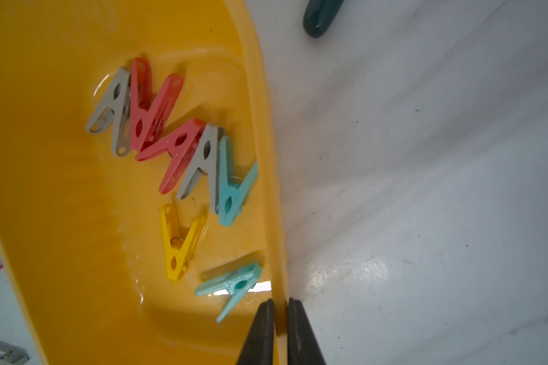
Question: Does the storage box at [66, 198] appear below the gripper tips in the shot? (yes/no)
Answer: no

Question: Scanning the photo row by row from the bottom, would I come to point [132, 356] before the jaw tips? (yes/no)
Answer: yes

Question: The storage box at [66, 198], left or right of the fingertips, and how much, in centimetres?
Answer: left 15.7 cm

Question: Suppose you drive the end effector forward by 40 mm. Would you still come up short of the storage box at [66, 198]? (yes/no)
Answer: yes

